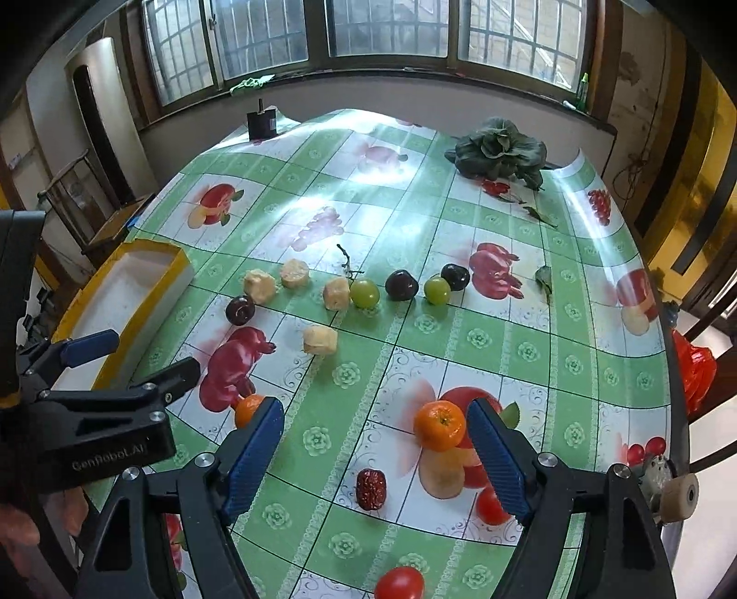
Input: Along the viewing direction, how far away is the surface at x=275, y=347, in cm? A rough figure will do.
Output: ~24 centimeters
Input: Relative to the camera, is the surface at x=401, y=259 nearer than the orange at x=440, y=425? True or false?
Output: false
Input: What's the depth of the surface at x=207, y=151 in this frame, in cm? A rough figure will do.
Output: ~42 centimeters
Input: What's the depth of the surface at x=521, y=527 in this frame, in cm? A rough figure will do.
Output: ~15 centimeters
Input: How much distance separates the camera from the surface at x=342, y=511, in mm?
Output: ~167 millimeters
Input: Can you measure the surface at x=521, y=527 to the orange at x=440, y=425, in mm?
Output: ~109 millimeters
